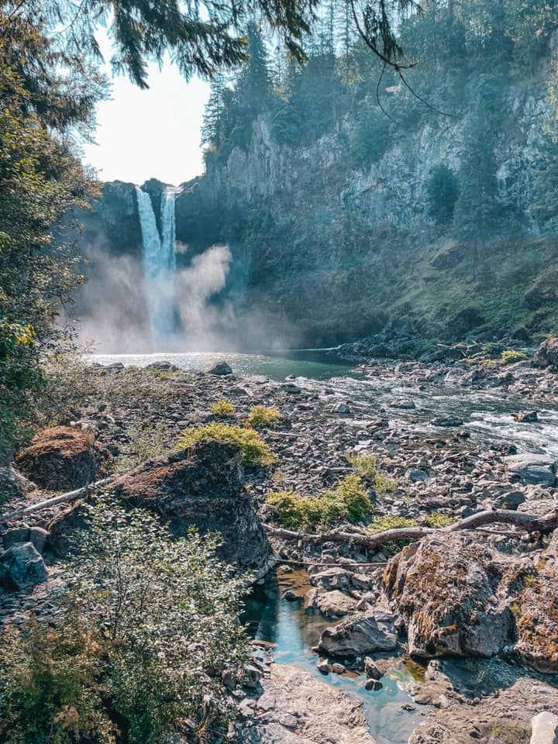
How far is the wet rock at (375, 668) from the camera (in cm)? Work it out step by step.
Edge pixels: (369, 656), (369, 678)
Real size ≈ 21.7 cm
Size in pixels = 678 - 656 = 22 px
Focal length ≈ 470 px
Depth = focal length × real size / size in pixels = 470 × 21.7 / 22 = 463.6 cm
